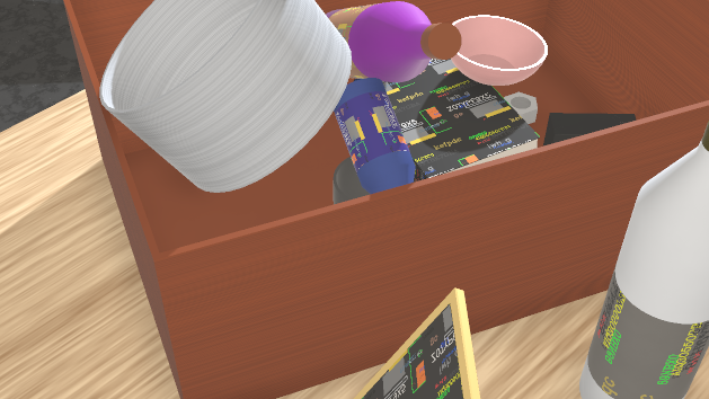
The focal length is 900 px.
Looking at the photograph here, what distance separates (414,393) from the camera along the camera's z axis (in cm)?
67.4

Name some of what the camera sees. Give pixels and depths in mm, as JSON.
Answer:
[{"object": "bottle", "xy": [373, 136], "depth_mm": 837}, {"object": "bowl", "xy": [498, 50], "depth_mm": 983}]

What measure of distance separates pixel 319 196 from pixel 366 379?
9.93 inches

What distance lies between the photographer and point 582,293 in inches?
35.85

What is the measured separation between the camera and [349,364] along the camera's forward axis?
2.736ft

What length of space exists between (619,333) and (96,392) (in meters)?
0.468

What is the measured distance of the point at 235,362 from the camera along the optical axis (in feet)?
2.508

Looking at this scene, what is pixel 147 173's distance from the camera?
3.430ft

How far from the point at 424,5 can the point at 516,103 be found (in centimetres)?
16.6

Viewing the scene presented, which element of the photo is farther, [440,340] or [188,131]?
[188,131]

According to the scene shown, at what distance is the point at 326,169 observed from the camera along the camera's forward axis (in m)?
1.052

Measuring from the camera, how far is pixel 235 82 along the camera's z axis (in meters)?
0.711

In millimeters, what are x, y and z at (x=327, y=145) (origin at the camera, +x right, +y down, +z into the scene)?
(-33, -64, 1084)

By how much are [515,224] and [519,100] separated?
0.370m

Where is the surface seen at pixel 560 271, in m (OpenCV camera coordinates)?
(0.197, 0.068, 0.869)

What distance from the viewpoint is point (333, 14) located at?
0.993m

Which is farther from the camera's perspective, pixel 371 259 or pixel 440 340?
pixel 371 259
